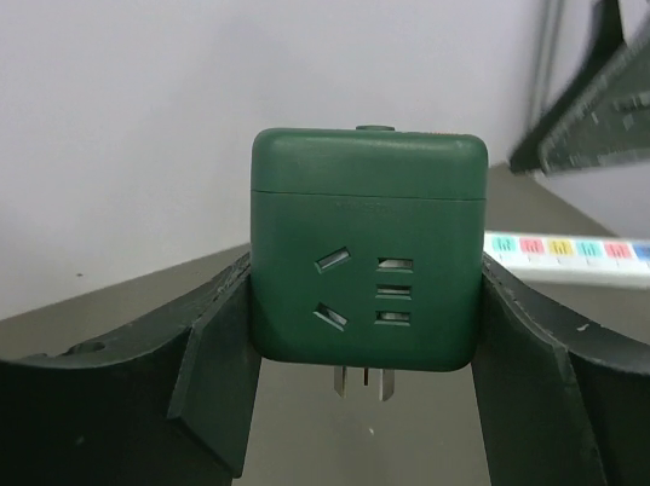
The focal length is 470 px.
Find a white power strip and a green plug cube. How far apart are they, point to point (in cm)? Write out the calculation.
White power strip: pixel (534, 258), depth ≈ 71.2 cm
Green plug cube: pixel (368, 215), depth ≈ 10.6 cm
Gap in the image plane ≈ 27.2 cm
Depth gap = 71.2 − 10.6 = 60.6 cm
Distance = √(gap in the image plane² + depth gap²) = √(27.2² + 60.6²) = 66.4 cm
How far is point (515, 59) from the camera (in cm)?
87.9
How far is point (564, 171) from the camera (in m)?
0.191
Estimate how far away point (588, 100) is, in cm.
18.7
